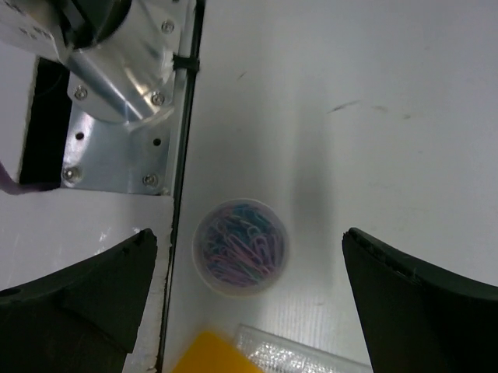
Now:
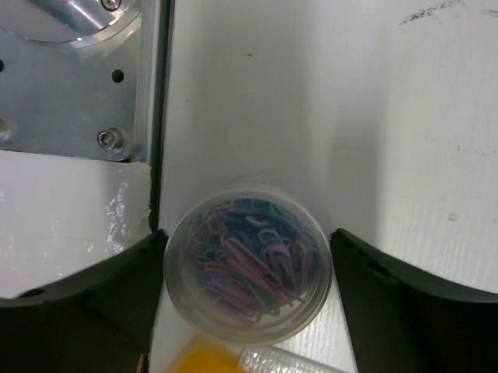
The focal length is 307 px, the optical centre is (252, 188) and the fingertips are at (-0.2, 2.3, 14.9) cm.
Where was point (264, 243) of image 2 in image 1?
[251, 238]
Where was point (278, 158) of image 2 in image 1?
[256, 193]
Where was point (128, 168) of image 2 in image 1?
[159, 199]
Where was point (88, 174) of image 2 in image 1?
[131, 203]
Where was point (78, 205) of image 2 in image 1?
[122, 225]
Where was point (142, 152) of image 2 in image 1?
[169, 189]
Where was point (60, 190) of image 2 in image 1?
[110, 215]
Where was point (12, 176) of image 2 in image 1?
[78, 205]
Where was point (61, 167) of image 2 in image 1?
[113, 199]
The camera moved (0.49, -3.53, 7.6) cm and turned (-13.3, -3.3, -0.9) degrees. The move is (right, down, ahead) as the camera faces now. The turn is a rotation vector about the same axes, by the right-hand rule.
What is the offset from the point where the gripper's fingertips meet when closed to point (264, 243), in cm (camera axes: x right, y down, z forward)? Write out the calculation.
In image 1: (251, 238)
Lens distortion: small
Without the rotation = (251, 238) rotated by (13.3, 3.3, 0.9) degrees = (268, 166)
Disparity in y = 166 − 243 = -77 px
Pixels from centre = 166 − 188 = -22 px
Depth = (focal length × move down − pixels from centre × move ahead) / disparity = (307 × (-3.53) − (-22) × 7.6) / (-77) = (-1083.71 − (-167.2)) / (-77) = -916.51 / (-77) = 11.9 cm
Right of the camera = (x − centre x) × depth / focal length = (264 − 252) × 11.9 / 307 = 0.5 cm
Down from the camera = (y − centre y) × depth / focal length = (243 − 188) × 11.9 / 307 = 2.1 cm
Offset = (right, down, depth) − fingertips = (0.5, 2.1, 11.9) − (-0.2, 2.3, 14.9) = (0.7, -0.2, -3.0) cm
Would the fingertips close on that exact spot? no
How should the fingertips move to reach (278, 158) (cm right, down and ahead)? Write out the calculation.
In image 1: (256, 193)
Lens distortion: small
Without the rotation = (256, 193) rotated by (13.3, 3.3, 0.9) degrees = (275, 121)
Disparity in y = 121 − 158 = -37 px
Pixels from centre = 121 − 188 = -67 px
Depth = (focal length × move down − pixels from centre × move ahead) / disparity = (307 × (-3.53) − (-67) × 7.6) / (-37) = (-1083.71 − (-509.2)) / (-37) = -574.51 / (-37) = 15.5 cm
Right of the camera = (x − centre x) × depth / focal length = (278 − 252) × 15.5 / 307 = 1.3 cm
Down from the camera = (y − centre y) × depth / focal length = (158 − 188) × 15.5 / 307 = -1.5 cm
Offset = (right, down, depth) − fingertips = (1.3, -1.5, 15.5) − (-0.2, 2.3, 14.9) = (1.5, -3.8, 0.6) cm
Would the fingertips close on that exact spot? no
